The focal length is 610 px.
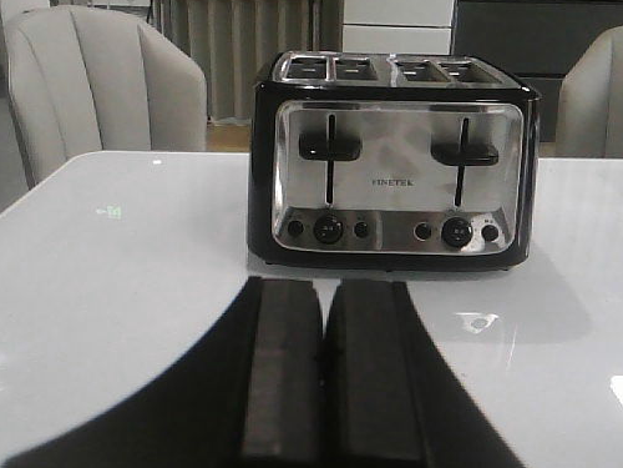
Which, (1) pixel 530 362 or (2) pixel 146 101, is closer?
(1) pixel 530 362

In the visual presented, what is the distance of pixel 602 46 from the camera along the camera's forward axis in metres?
1.60

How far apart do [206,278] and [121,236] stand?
0.444 feet

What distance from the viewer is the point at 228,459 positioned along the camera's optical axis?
69 millimetres

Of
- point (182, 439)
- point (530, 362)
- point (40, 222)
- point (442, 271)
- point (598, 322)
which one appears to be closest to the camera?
point (182, 439)

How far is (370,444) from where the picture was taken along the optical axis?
0.07 meters

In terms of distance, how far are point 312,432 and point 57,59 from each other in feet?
5.11

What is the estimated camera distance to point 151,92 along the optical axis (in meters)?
1.59

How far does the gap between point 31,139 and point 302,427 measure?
1487mm

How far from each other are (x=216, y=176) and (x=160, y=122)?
2.855 ft

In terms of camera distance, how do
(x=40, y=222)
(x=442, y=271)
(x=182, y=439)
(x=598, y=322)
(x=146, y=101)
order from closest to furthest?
(x=182, y=439)
(x=598, y=322)
(x=442, y=271)
(x=40, y=222)
(x=146, y=101)

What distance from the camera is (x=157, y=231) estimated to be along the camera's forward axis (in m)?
0.65

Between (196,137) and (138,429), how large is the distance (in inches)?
63.31

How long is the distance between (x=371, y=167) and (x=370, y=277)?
0.11 meters

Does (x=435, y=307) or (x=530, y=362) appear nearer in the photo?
(x=530, y=362)

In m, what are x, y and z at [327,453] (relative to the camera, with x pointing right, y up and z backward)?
(0.002, -0.026, -0.077)

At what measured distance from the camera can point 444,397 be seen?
0.09 meters

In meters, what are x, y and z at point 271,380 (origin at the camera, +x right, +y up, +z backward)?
(-0.006, -0.020, -0.088)

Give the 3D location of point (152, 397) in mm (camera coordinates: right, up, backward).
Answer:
(-20, -20, -78)

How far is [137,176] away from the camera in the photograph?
2.656ft

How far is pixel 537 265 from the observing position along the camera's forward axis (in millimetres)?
595

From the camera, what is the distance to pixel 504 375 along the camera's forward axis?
436mm

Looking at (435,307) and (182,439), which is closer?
(182,439)
